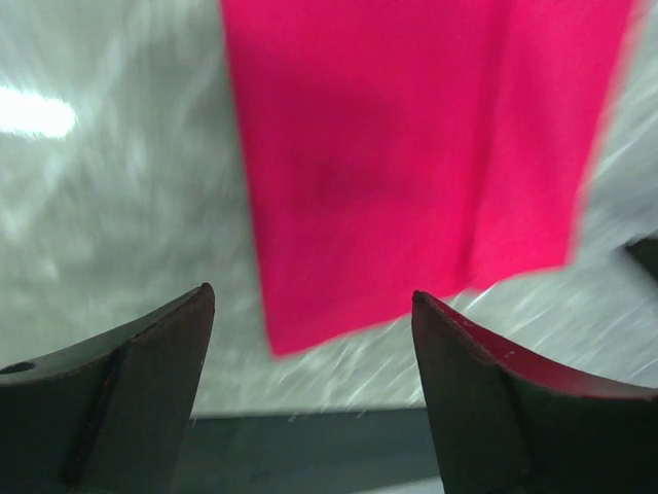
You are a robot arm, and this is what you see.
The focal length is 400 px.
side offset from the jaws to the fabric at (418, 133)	right by 2.1 in
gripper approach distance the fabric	4.1 in
